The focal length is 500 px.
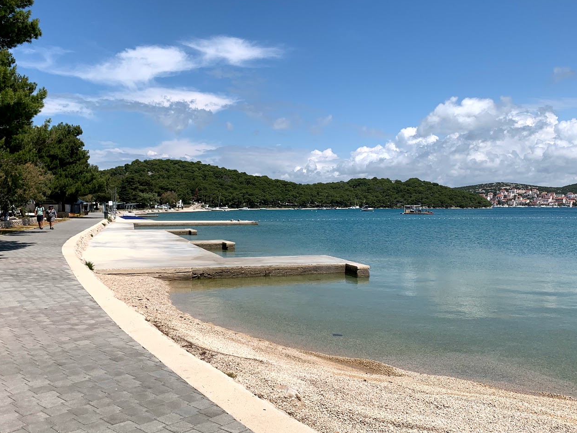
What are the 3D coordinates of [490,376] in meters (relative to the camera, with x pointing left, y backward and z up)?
(-3.51, -8.65, -2.79)

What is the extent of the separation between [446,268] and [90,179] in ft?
146

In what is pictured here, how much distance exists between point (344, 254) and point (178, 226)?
2700cm

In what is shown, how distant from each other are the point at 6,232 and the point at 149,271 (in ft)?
51.2

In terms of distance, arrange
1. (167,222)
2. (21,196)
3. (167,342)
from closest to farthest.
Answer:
(167,342) → (21,196) → (167,222)

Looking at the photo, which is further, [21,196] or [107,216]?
[107,216]

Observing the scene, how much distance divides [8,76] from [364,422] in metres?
17.2

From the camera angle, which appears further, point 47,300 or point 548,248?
point 548,248

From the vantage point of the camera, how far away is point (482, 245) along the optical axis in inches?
1590

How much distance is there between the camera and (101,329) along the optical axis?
710 cm

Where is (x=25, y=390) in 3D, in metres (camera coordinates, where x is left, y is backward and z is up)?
(2.49, -4.79, -1.65)

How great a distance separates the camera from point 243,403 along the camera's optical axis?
4519mm

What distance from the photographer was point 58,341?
6.46 m

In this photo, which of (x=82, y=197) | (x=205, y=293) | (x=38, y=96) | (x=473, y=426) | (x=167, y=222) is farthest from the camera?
(x=82, y=197)

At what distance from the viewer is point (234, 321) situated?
40.5 feet

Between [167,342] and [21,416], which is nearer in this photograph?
[21,416]

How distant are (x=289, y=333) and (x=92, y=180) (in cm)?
5154

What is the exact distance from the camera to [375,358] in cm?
957

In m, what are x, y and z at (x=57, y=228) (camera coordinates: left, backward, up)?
(15.39, -33.65, -0.77)

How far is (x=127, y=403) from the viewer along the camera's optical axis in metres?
4.49

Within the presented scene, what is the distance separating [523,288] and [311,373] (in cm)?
1420

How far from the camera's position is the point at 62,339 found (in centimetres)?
656

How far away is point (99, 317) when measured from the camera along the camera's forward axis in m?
7.82
